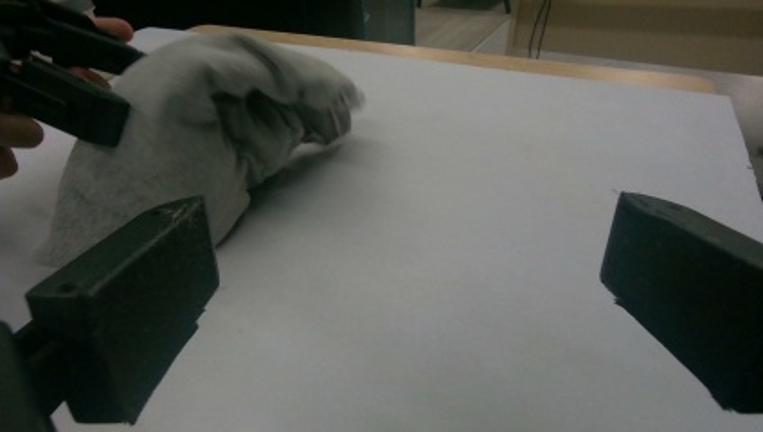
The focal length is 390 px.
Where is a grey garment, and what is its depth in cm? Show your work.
Pixel: (231, 98)
Edge pixels: (117, 81), (235, 219)
Span in pixels = sqrt((235 - 117)^2 + (219 - 81)^2) = 182 px
Physical span: about 9.6 cm
Distance from the camera = focal length * physical span / span in pixels = 390 * 9.6 / 182 = 20.6 cm
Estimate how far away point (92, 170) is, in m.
0.195
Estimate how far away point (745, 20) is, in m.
1.156
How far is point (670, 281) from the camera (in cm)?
7.0
